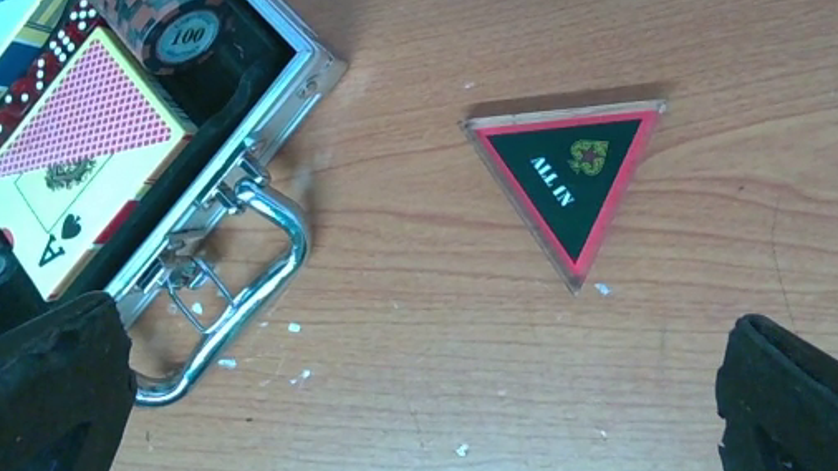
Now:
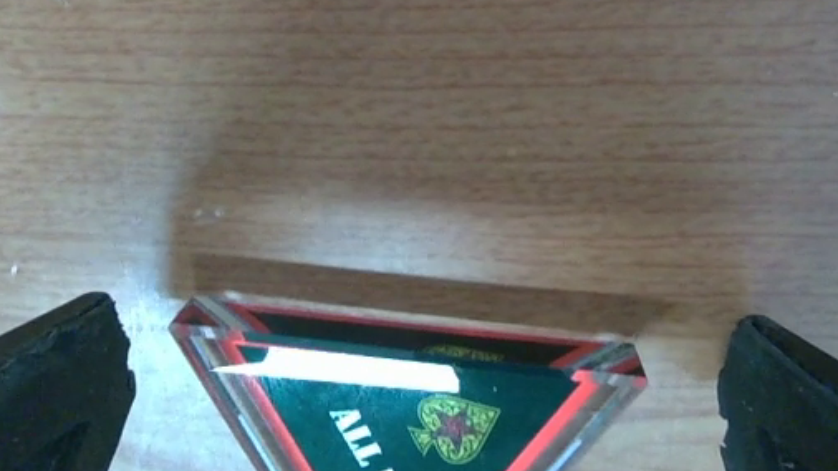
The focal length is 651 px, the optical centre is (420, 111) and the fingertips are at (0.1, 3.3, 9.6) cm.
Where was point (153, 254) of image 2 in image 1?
[445, 109]
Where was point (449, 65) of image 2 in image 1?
[559, 1]
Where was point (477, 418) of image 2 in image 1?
[599, 149]
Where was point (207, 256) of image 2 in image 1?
[469, 105]
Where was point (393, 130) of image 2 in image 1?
[541, 32]
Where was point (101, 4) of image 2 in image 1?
[421, 9]
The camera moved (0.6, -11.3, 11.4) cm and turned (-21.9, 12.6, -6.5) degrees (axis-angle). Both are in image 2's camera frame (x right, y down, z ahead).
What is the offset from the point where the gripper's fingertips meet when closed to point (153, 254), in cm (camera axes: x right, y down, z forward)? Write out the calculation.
Match in image 1: (445, 109)
Lens distortion: small
With the camera's turn undone = (445, 109) rotated by (21.9, -12.6, 6.5) degrees = (311, -161)
Shift in y = -161 - 254 = -415 px
Pixels from centre = -161 - 111 = -272 px
Depth = (focal length × move down - pixels from centre × move ahead) / shift = (651 × (-11.3) - (-272) × 11.4) / (-415) = (-7356.3 - (-3100.8)) / (-415) = -4255.5 / (-415) = 10.3 cm
Right of the camera = (x - centre x) × depth / focal length = (153 - 420) × 10.3 / 651 = -4.2 cm
Down from the camera = (y - centre y) × depth / focal length = (254 - 111) × 10.3 / 651 = 2.3 cm
From the fingertips = (right, down, depth) - fingertips = (-4.2, 2.3, 10.3) - (0.1, 3.3, 9.6) = (-4.3, -1.0, 0.7) cm
Would closing now pinch that exact spot? maybe
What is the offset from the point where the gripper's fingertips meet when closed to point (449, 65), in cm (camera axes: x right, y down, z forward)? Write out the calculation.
Match in image 1: (559, 1)
Lens distortion: small
With the camera's turn undone = (559, 1) rotated by (21.9, -12.6, 6.5) degrees = (450, -270)
Shift in y = -270 - 65 = -335 px
Pixels from centre = -270 - 111 = -381 px
Depth = (focal length × move down - pixels from centre × move ahead) / shift = (651 × (-11.3) - (-381) × 11.4) / (-335) = (-7356.3 - (-4343.4)) / (-335) = -3012.9 / (-335) = 9.0 cm
Right of the camera = (x - centre x) × depth / focal length = (449 - 420) × 9.0 / 651 = 0.4 cm
Down from the camera = (y - centre y) × depth / focal length = (65 - 111) × 9.0 / 651 = -0.6 cm
From the fingertips = (right, down, depth) - fingertips = (0.4, -0.6, 9.0) - (0.1, 3.3, 9.6) = (0.3, -3.9, -0.6) cm
Would closing now pinch that exact spot? no
